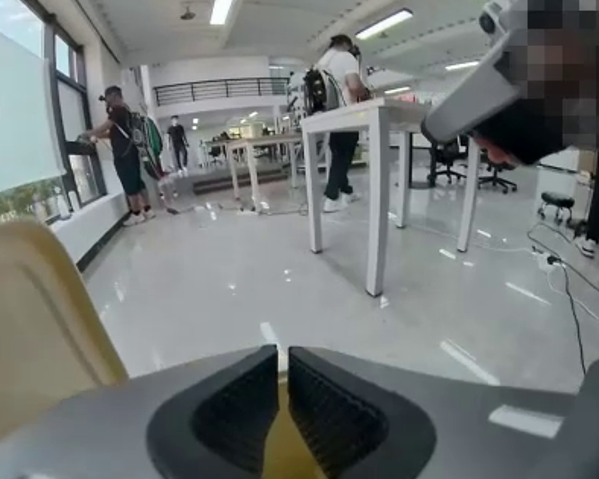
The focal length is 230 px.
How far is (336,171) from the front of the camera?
220.0cm

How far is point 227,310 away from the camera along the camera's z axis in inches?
37.43

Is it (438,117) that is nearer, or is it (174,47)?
(438,117)

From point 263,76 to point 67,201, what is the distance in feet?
14.55

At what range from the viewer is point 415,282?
1.04m

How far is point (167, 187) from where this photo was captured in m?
2.83

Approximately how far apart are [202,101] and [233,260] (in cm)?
436.1

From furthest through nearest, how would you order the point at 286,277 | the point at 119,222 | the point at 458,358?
the point at 119,222
the point at 286,277
the point at 458,358

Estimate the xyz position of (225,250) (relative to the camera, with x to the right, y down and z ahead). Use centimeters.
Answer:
(-50.9, 7.5, 153.7)

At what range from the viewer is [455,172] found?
3.31 metres

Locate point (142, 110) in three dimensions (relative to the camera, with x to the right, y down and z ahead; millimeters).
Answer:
(-2127, -1792, 2488)

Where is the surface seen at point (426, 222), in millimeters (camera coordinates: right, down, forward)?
(1019, -132, 1740)

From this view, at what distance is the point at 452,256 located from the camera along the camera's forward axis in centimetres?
123.2

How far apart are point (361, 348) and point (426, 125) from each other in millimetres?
737

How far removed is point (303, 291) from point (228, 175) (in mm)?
3707

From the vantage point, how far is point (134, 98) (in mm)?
2316

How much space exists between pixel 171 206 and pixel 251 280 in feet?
7.89

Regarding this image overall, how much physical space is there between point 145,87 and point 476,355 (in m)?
6.00

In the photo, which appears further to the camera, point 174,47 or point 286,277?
point 174,47

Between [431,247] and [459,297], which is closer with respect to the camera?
[459,297]

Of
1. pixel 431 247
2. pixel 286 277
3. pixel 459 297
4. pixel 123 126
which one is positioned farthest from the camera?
pixel 123 126

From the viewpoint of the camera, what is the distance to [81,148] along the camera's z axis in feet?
6.39

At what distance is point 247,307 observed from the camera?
3.149 feet
